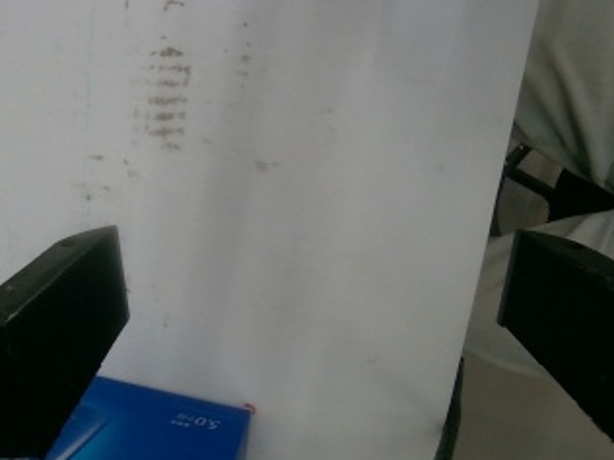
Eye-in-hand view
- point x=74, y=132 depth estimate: 12.0 in
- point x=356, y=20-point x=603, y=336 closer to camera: point x=603, y=336
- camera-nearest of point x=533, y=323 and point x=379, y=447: point x=533, y=323
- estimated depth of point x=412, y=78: 11.4 in
